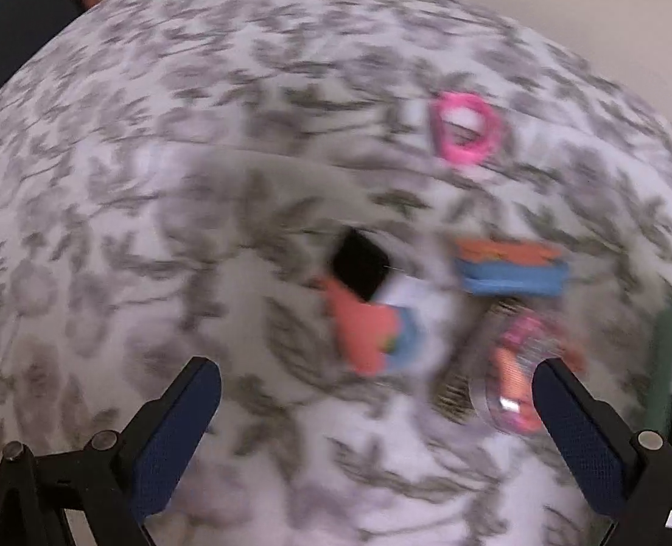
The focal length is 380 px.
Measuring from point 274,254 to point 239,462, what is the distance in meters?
0.13

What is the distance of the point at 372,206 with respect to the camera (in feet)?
0.80

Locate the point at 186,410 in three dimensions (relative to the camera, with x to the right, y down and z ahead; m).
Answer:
(-0.040, 0.037, 0.090)

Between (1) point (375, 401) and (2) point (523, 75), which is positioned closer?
(1) point (375, 401)

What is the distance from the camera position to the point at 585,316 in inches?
8.20

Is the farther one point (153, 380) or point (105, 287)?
point (105, 287)

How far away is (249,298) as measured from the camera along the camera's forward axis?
8.81 inches

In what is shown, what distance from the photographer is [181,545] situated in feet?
0.56

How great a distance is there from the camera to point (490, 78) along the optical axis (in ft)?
0.94

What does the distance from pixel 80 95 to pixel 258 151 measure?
257 millimetres

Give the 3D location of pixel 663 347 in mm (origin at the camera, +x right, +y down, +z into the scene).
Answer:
(223, 56, 181)

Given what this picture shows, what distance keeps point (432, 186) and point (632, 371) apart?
0.642 ft

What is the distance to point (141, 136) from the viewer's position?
275 millimetres

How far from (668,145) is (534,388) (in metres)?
0.36

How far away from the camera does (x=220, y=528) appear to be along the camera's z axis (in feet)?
0.57

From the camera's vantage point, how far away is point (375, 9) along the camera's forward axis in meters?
0.33

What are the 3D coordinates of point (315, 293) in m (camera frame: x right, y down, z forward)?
(-0.013, 0.012, 0.224)

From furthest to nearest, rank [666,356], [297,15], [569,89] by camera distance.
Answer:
[297,15] → [569,89] → [666,356]

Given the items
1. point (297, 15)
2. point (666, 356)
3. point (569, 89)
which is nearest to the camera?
point (666, 356)

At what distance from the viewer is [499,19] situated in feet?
1.06

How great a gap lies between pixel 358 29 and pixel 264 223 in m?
0.23

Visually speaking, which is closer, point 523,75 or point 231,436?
point 231,436

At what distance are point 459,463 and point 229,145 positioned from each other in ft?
0.88
